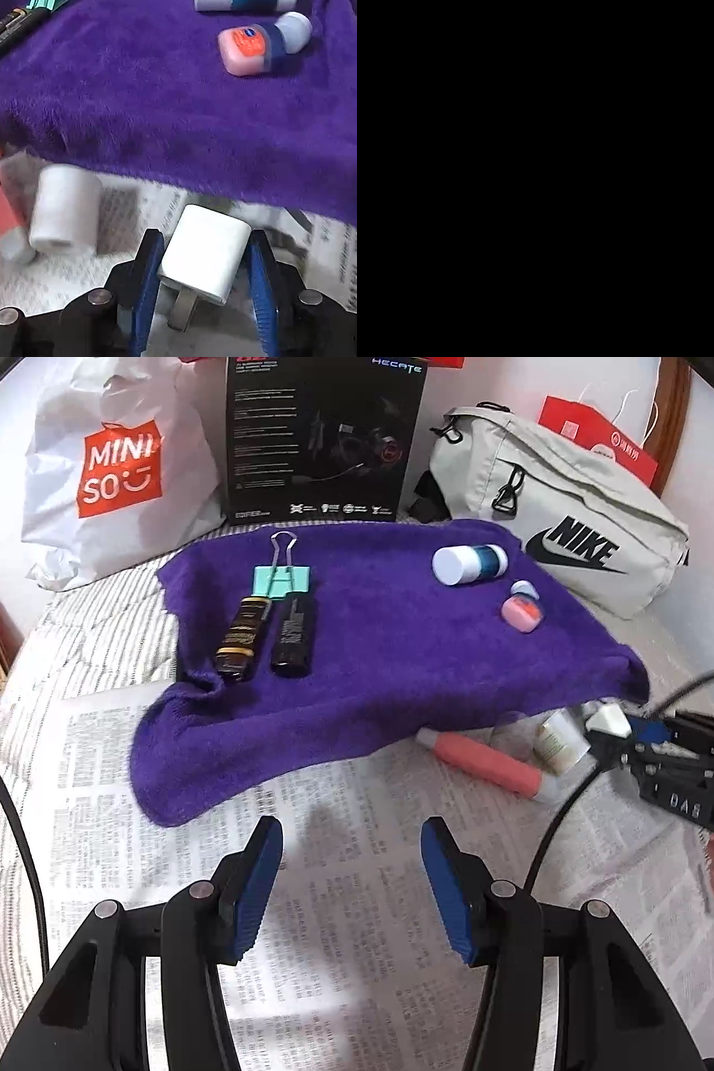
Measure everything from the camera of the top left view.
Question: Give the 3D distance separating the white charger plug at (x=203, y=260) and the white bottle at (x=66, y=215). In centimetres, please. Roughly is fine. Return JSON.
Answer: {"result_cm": 5}

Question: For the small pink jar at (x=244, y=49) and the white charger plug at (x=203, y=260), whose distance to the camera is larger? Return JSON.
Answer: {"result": "small pink jar"}

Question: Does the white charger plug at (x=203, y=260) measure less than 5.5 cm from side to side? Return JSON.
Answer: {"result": true}

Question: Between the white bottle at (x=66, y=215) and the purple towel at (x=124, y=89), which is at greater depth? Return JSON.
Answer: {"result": "purple towel"}

